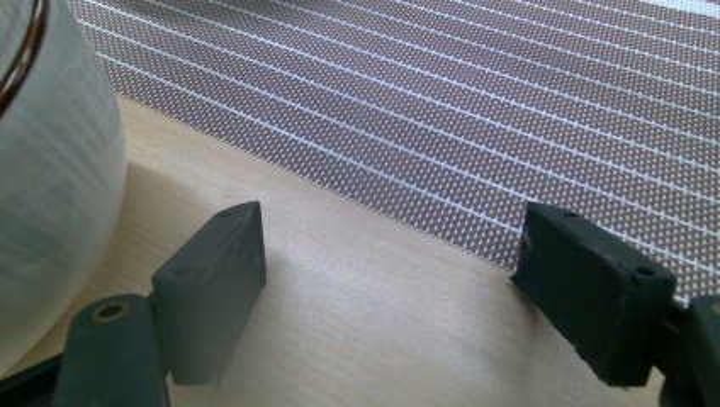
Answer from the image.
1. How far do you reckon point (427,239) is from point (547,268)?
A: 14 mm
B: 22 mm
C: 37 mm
C
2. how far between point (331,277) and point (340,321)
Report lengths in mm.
13 mm
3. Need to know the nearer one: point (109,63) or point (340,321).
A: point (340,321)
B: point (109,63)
A
